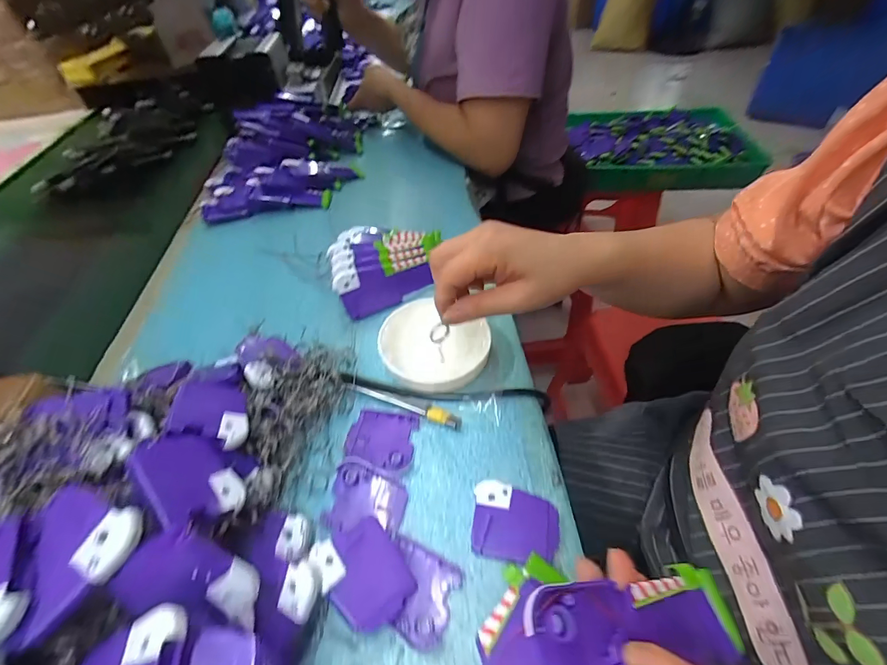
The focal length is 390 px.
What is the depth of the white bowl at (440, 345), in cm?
38.7
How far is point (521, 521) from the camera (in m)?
0.286
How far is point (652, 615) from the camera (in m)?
0.176
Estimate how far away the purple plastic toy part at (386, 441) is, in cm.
33.6
